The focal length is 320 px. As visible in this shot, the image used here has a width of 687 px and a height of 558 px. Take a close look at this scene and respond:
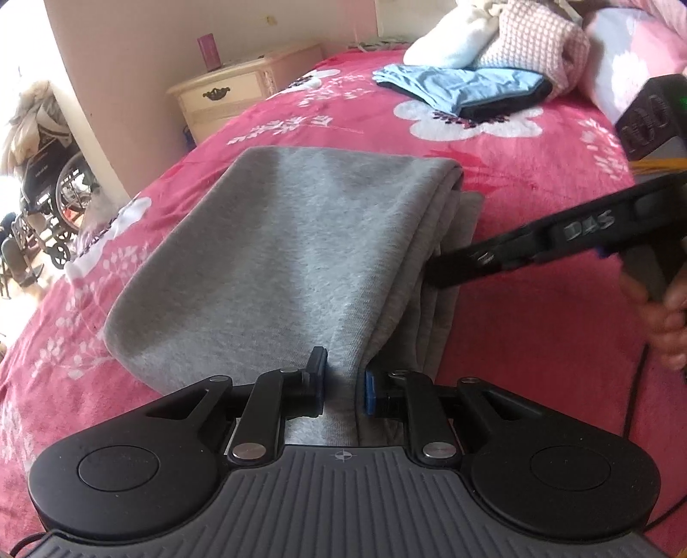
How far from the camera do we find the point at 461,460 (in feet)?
0.200

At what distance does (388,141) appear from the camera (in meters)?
0.405

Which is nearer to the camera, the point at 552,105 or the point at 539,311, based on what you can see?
the point at 539,311

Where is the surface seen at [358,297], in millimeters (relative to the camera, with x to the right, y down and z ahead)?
(7, 7, 150)

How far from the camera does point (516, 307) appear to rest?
201 mm

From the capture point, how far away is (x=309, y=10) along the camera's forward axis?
96.6 cm

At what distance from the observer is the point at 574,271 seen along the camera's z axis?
209 millimetres

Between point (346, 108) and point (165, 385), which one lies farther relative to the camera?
point (346, 108)

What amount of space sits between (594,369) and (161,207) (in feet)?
1.653

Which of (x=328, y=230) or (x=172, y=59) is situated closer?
(x=328, y=230)

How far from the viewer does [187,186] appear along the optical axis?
410 millimetres

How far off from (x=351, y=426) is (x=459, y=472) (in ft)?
0.249

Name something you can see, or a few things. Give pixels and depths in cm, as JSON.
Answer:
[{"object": "grey garment", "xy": [284, 266], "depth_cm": 20.2}, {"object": "pink floral bedspread", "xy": [537, 326], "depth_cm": 18.8}]

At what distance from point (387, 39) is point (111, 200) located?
142.3cm

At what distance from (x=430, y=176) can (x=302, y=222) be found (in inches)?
3.61

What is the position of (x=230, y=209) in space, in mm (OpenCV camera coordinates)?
(-90, -58, 241)

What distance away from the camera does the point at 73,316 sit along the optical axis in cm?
27.3

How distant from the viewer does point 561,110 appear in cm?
41.0
